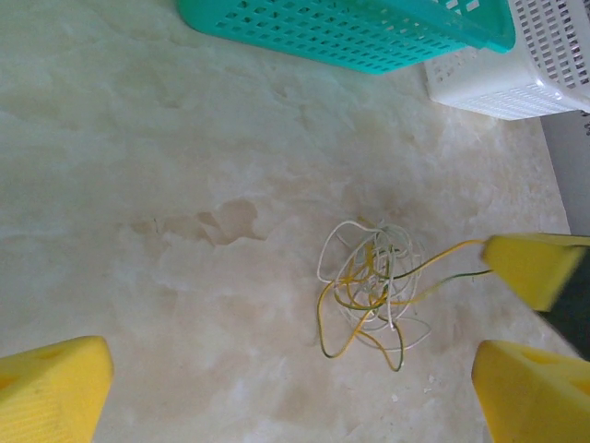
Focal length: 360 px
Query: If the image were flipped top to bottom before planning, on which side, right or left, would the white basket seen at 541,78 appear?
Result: right
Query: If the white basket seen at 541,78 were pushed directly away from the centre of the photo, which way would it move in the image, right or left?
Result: right
